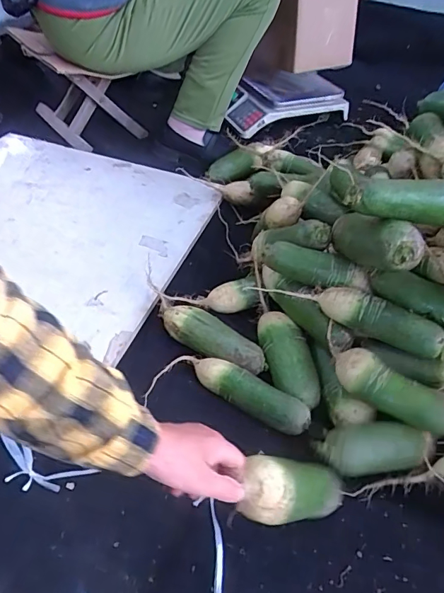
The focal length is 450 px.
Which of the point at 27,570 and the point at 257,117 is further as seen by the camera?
the point at 257,117

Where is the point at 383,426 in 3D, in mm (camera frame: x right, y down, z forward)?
(209, 167, 578)

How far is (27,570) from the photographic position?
48.9cm

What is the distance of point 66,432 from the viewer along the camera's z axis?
354 millimetres

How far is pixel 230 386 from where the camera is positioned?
24.80 inches

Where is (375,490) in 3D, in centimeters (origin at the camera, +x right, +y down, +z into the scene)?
(19.4, 24.5, 56.6)

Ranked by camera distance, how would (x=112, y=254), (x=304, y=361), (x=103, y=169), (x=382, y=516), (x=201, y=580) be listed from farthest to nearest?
(x=103, y=169) > (x=112, y=254) > (x=304, y=361) > (x=382, y=516) > (x=201, y=580)

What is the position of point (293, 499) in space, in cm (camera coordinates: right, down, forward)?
(7.1, 20.1, 44.4)

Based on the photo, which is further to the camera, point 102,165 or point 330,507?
point 102,165

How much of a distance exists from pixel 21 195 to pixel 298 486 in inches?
32.96

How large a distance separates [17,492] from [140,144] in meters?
0.944

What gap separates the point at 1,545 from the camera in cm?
50.2

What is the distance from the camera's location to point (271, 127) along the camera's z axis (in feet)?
3.901

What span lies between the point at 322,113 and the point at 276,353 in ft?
2.833

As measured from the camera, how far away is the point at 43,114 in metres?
1.250

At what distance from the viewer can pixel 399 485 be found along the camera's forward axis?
1.860 ft

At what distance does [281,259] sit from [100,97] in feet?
2.402

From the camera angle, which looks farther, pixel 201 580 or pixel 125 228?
pixel 125 228

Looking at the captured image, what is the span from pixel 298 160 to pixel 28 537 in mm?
809

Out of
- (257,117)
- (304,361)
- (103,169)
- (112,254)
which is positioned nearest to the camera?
(304,361)

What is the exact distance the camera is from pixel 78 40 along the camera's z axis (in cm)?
93.1

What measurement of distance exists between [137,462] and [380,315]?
375 mm

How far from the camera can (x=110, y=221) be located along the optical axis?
93.6 cm
